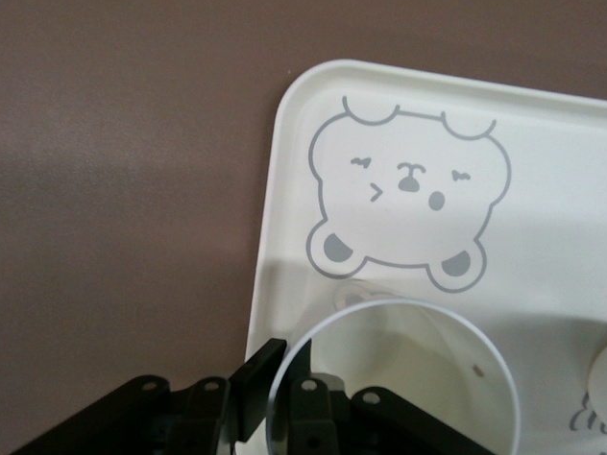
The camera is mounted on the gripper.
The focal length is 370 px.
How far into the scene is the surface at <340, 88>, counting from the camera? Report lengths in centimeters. About 18 centimeters
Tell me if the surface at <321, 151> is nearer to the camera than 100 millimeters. No
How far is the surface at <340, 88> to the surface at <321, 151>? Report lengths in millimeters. About 31 millimeters
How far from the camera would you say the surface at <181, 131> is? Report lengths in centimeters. About 19 centimeters
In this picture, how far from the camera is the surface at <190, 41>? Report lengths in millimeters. About 182 millimeters
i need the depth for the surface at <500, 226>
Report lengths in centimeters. About 19 centimeters
